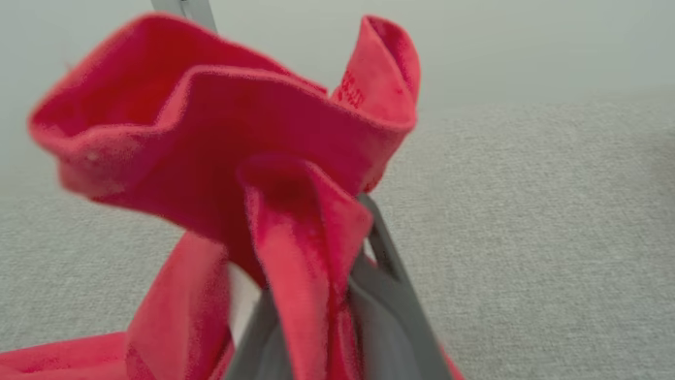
**Where along the depth axis is the surface at <439, 298>, counting from the camera? A rough figure will do.**
9 inches.

**Tell me how far it is between the surface at <283, 28> and the surface at <439, 298>. A rough figure will do.**
21 inches.

**The surface at <323, 6> and the surface at <591, 179>: which of them is farther from the lens?**
The surface at <323, 6>.

